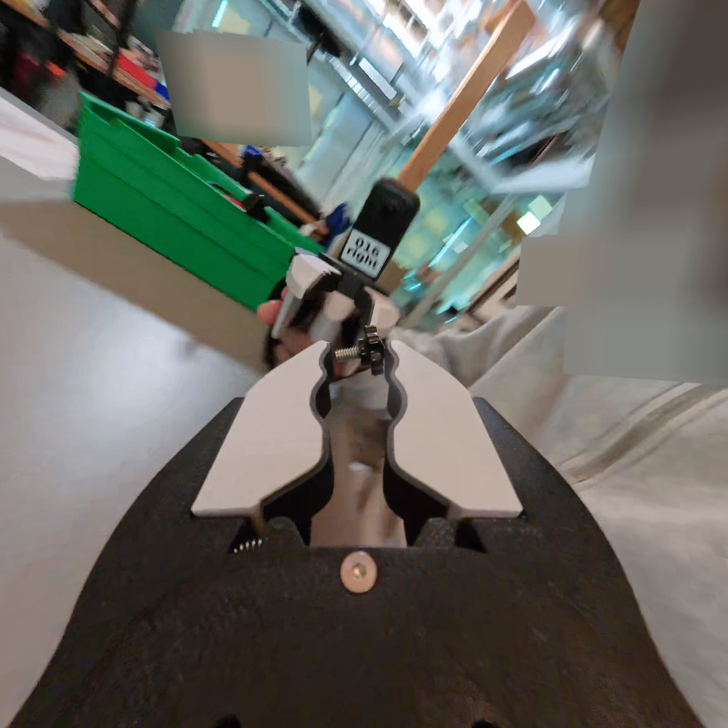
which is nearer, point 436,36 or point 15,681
point 15,681
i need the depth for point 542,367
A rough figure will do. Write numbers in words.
thirty centimetres
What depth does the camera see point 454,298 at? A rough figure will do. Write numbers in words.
four hundred eighty-seven centimetres
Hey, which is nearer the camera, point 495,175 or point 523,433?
point 523,433
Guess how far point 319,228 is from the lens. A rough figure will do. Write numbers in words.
one hundred sixty centimetres
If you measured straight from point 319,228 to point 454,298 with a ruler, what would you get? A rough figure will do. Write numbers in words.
three hundred sixty-eight centimetres
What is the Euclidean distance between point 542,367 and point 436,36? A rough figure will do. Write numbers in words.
four hundred forty-one centimetres
